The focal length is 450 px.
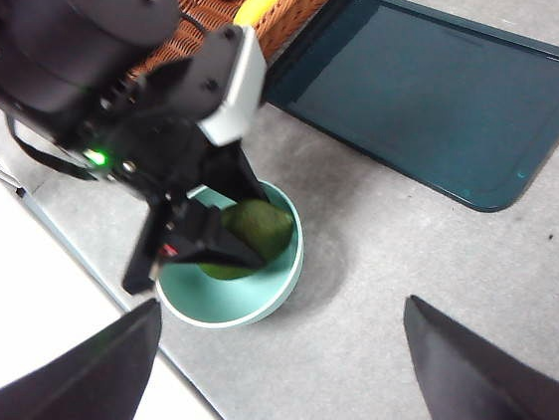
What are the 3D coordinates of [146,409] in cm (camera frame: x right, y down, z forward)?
(-10.5, 15.8, 36.0)

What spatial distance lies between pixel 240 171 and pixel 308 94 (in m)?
0.18

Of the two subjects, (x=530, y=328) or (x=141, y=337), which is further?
(x=530, y=328)

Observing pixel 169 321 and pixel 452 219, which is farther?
pixel 169 321

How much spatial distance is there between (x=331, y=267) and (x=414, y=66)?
8.14 inches

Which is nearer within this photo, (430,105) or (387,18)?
(430,105)

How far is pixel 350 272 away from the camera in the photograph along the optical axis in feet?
1.17

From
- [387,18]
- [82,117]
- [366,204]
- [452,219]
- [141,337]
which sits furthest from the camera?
[387,18]

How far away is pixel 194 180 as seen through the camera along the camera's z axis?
27.4 cm

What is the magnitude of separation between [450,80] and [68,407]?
40.1 cm

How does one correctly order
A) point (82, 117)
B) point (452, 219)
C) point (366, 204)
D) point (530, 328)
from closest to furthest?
1. point (82, 117)
2. point (530, 328)
3. point (452, 219)
4. point (366, 204)

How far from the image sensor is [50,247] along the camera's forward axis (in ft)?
1.52

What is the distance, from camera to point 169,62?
8.87 inches

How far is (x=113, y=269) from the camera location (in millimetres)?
429

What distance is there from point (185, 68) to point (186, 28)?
350mm

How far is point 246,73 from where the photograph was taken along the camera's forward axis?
0.720 ft

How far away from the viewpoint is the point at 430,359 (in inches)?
4.11

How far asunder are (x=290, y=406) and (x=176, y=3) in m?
0.27

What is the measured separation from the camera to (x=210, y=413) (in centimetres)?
34.4

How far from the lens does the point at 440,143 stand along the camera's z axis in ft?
1.23

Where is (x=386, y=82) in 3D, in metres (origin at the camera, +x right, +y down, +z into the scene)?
(0.101, -0.120, 0.420)

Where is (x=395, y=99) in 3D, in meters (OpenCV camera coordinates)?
(0.106, -0.102, 0.409)

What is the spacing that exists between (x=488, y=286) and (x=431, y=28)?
10.00 inches
